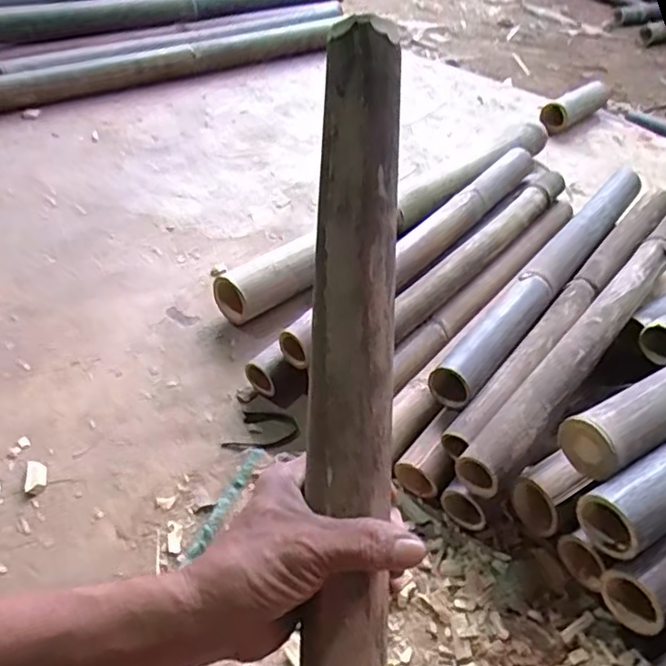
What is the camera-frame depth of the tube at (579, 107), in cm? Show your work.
Opposite edges: (542, 124), (609, 89)
Physical size across the line of sight ≈ 18.8 cm
Size in the image = √((609 − 542)² + (124 − 89)²) = 76 px
Focal length ≈ 620 px
Distance = focal length × physical size / size in the image = 620 × 18.8 / 76 = 153.4 cm
